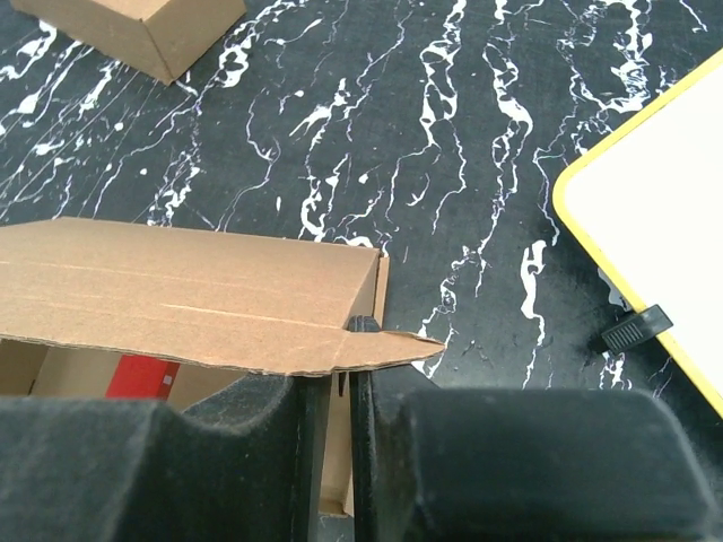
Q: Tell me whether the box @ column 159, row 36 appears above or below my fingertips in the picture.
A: Above
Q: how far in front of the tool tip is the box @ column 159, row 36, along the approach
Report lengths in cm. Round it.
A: 25 centimetres
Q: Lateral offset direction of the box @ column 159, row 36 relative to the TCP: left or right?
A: Left
